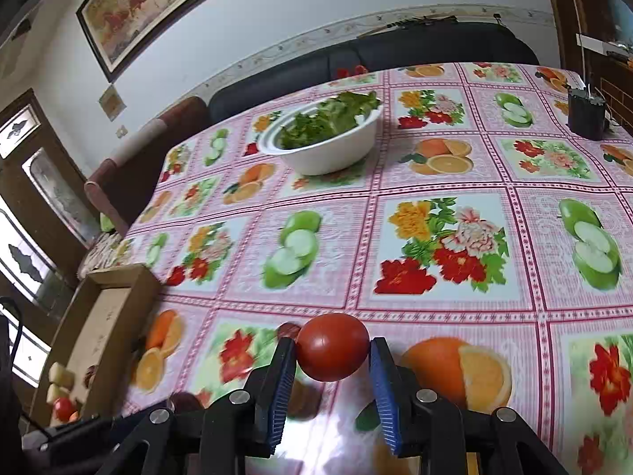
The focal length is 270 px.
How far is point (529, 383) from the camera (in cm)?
10.7
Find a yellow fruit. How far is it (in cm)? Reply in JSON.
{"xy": [487, 372], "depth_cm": 12.1}
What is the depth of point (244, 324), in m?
0.200
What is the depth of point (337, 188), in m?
0.265
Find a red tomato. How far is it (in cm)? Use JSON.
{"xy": [334, 342], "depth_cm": 11.5}
